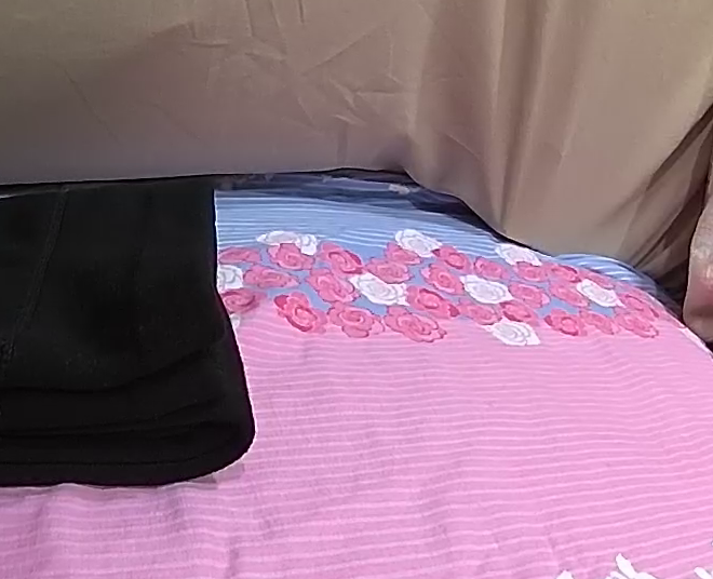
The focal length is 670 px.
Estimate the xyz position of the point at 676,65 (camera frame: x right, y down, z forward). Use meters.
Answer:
(0.307, -0.218, 0.546)

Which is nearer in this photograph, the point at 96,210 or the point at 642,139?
the point at 96,210

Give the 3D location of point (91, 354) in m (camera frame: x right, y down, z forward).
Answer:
(-0.087, 0.020, 0.206)

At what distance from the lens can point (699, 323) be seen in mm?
528

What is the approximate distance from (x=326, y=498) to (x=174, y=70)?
298 mm

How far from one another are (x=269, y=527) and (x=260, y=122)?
0.33 metres

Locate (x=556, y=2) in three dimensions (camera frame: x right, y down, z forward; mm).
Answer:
(172, -233, 487)

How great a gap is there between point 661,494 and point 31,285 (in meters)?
0.30

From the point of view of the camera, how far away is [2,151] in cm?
40.5

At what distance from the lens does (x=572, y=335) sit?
44.6 cm

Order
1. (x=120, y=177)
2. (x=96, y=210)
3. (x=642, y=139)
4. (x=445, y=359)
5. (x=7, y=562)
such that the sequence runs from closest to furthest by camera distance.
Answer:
(x=7, y=562) < (x=96, y=210) < (x=445, y=359) < (x=120, y=177) < (x=642, y=139)

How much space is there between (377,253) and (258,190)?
114 mm

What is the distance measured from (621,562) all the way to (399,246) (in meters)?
0.31

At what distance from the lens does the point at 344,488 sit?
24.3 cm

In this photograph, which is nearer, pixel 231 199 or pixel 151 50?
pixel 151 50

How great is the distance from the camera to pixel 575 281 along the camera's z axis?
543 millimetres

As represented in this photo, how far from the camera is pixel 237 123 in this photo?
461 millimetres

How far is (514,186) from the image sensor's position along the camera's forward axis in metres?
0.56

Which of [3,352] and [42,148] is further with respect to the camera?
[42,148]

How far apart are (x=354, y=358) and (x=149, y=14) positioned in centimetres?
23.9

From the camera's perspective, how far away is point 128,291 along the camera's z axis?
0.24m

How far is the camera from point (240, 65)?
426 millimetres

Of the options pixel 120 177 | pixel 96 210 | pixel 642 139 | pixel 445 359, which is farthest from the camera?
pixel 642 139
